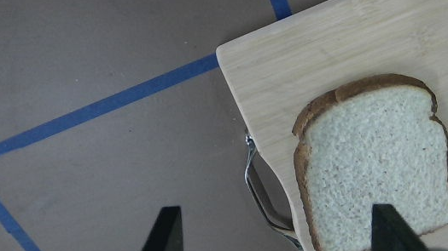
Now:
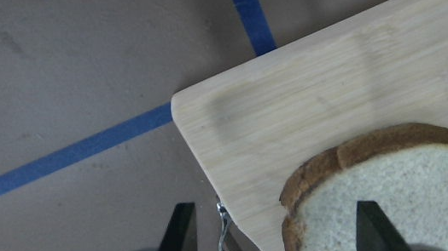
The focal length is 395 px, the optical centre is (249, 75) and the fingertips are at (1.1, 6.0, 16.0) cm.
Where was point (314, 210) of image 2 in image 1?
[318, 136]
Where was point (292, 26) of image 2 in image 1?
out of view
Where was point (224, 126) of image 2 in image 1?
[253, 68]
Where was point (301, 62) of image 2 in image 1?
[309, 21]
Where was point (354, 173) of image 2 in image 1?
[347, 107]
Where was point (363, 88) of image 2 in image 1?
[354, 44]
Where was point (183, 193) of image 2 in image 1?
[220, 128]
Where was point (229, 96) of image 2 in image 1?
[257, 45]
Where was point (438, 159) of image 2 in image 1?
[410, 99]
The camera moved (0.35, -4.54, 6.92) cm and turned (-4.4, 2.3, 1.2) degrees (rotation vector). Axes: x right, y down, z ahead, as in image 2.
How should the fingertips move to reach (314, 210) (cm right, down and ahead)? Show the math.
Same point in image 1: (318, 136)
Lens distortion: small
Without the rotation = (318, 136) rotated by (4.4, -2.3, -1.2) degrees = (302, 104)
Disparity in y = 104 − 210 = -106 px
Pixels from centre = 104 − 75 = 29 px
Depth = (focal length × move down − pixels from centre × move ahead) ÷ disparity = (395 × (-4.54) − 29 × 6.92) ÷ (-106) = (-1793.3 − 200.68) ÷ (-106) = -1993.98 ÷ (-106) = 18.8 cm
Right of the camera = (x − centre x) × depth ÷ focal length = (314 − 249) × 18.8 ÷ 395 = 3.1 cm
Down from the camera = (y − centre y) × depth ÷ focal length = (210 − 75) × 18.8 ÷ 395 = 6.4 cm
Offset = (right, down, depth) − fingertips = (3.1, 6.4, 18.8) − (1.1, 6.0, 16.0) = (2.0, 0.4, 2.8) cm
Between the fingers? no
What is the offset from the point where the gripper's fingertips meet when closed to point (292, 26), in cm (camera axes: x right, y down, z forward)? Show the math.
Same point in image 1: out of view, so can't triangulate
Estimated depth ≈ 17.3 cm
Right of the camera = (x − centre x) × depth ÷ focal length = (292 − 249) × 17.3 ÷ 395 = 1.9 cm
Down from the camera = (y − centre y) × depth ÷ focal length = (26 − 75) × 17.3 ÷ 395 = -2.1 cm
Offset = (right, down, depth) − fingertips = (1.9, -2.1, 17.3) − (1.1, 6.0, 16.0) = (0.8, -8.1, 1.3) cm
Between the fingers? no
